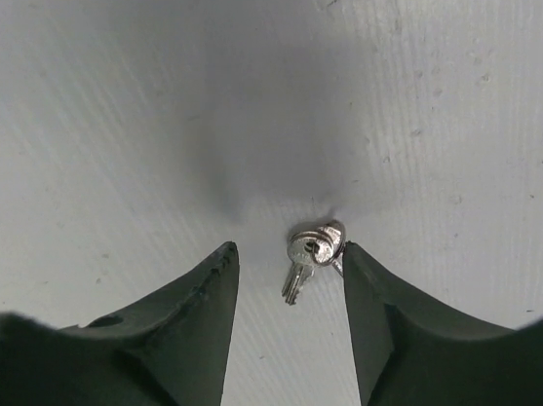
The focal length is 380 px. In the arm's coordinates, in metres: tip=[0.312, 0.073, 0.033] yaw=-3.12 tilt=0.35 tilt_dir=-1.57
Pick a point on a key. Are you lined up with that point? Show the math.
Key: pixel (309, 246)
Going straight down, the gripper lands at: (291, 227)
Gap right in the picture ≈ 0.008 m
Gap up in the picture ≈ -0.007 m
Picture right, in the arm's axes = (cos(yaw), sin(yaw)) = (cos(-3.12), sin(-3.12)) = (-1.000, -0.022)
Picture up, in the arm's axes = (-sin(yaw), cos(yaw)) = (0.022, -1.000)
Move = gap right × picture right + gap up × picture up = 0.008 × (-1.000, -0.022) + (-0.007) × (0.022, -1.000) = (-0.008, 0.007) m
Goal = tip + move = (0.312, 0.073) + (-0.008, 0.007) = (0.304, 0.080) m
Distance to move = √((-0.008)² + 0.007²) = 0.011 m
Lined up (within 0.02 m)? 0.011 < 0.02, so yes
